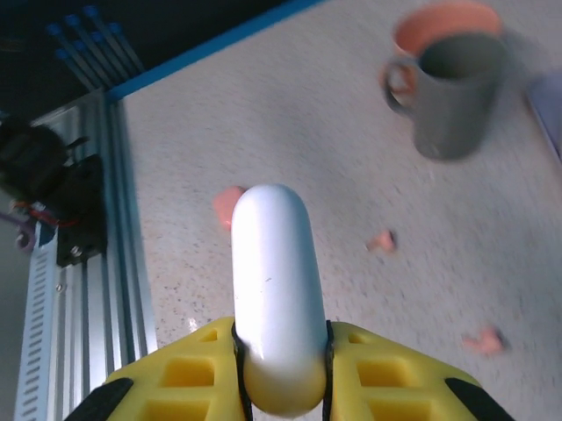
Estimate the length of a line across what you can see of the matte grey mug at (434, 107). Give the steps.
True size ≈ 12.6 cm
Endpoints: (423, 155), (453, 35)
Size in the image = sqrt((453 - 423)^2 + (155 - 35)^2) = 124 px
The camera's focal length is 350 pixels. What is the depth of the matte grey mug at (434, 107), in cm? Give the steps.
Depth = focal length * true size / size in the image = 350 * 12.6 / 124 = 35.6 cm
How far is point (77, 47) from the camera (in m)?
0.636
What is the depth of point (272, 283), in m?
0.079
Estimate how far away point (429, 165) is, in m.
0.398
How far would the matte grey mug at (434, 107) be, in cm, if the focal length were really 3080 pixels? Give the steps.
Depth = focal length * true size / size in the image = 3080 * 12.6 / 124 = 313.0 cm
